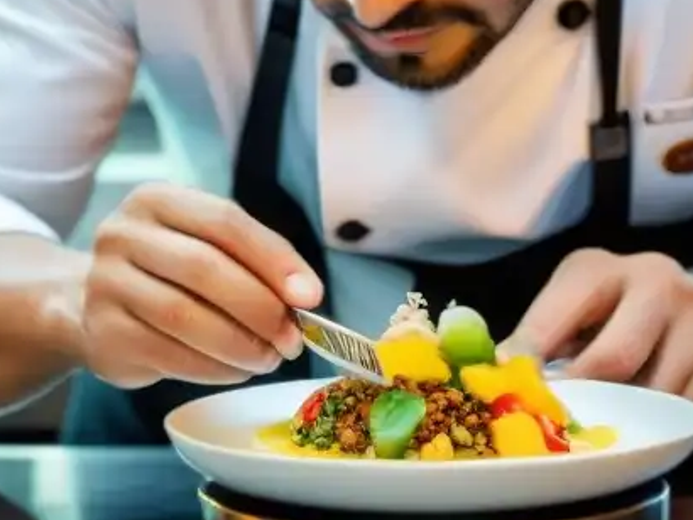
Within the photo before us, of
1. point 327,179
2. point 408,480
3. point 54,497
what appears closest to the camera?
point 408,480

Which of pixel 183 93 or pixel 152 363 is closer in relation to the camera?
pixel 152 363

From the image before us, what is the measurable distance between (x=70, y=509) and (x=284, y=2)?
60 centimetres

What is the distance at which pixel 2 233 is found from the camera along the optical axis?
6.59ft

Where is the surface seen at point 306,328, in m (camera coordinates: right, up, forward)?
(-0.03, -0.05, 1.61)

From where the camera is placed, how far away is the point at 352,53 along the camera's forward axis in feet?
6.85

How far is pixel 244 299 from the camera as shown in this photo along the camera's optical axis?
1638mm

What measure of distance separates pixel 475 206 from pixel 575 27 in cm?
18

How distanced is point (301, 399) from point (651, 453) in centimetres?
34

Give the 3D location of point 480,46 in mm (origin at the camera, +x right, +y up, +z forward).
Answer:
(106, 169, 1888)

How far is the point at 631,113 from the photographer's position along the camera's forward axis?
2140 millimetres

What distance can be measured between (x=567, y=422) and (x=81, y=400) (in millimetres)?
812

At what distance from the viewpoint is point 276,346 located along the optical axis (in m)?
1.66

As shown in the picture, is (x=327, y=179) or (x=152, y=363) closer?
(x=152, y=363)

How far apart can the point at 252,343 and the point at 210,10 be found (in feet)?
1.94

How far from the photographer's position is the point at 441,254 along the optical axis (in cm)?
220

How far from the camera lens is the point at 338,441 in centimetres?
156

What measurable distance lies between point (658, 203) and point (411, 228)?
0.23 metres

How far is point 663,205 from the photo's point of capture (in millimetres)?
2186

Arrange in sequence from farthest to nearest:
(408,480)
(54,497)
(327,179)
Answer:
1. (327,179)
2. (54,497)
3. (408,480)

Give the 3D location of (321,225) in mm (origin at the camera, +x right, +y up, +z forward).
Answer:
(-22, 32, 2181)

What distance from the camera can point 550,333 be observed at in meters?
1.76
